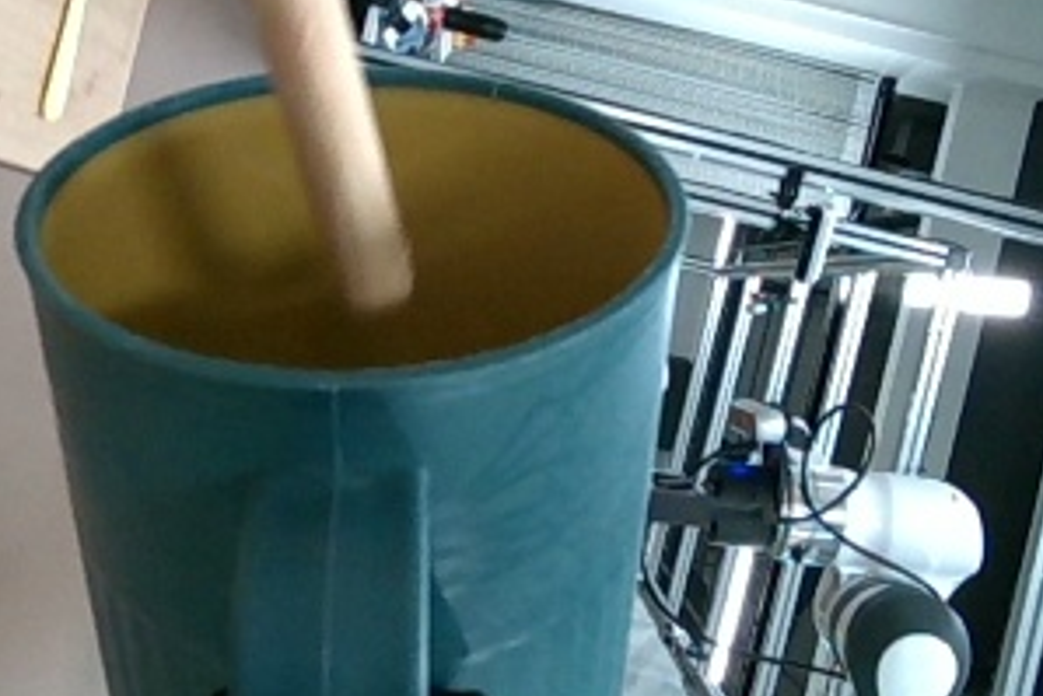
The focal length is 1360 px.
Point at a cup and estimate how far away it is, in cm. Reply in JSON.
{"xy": [344, 515], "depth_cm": 12.4}
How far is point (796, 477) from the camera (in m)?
1.139
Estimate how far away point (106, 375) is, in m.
0.136
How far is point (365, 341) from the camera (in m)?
0.203
